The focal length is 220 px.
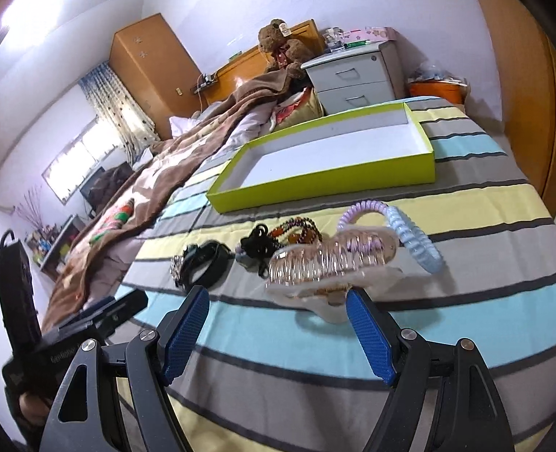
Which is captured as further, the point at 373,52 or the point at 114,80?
the point at 114,80

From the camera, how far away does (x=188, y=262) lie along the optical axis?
24.6 cm

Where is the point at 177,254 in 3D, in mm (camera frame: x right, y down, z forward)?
(-141, 40, 292)

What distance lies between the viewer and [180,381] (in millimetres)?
147

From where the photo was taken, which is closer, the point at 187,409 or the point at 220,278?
the point at 187,409

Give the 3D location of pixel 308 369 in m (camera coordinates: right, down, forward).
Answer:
(0.020, 0.092, 0.122)

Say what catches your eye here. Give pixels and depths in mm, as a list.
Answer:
- empty green box [324, 180]: 215 mm

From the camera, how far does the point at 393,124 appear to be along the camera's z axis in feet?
0.89

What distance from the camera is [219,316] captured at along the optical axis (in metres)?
0.18

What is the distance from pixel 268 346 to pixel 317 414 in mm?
63

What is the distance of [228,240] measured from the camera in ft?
0.84

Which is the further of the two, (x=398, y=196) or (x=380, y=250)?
(x=398, y=196)

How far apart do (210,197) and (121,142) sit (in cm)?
274.9

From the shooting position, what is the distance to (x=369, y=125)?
28.9 centimetres

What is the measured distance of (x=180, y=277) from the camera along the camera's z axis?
0.766 ft

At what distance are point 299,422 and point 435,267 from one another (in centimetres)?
12.8

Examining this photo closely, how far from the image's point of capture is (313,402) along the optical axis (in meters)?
0.10

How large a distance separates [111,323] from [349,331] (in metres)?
0.17
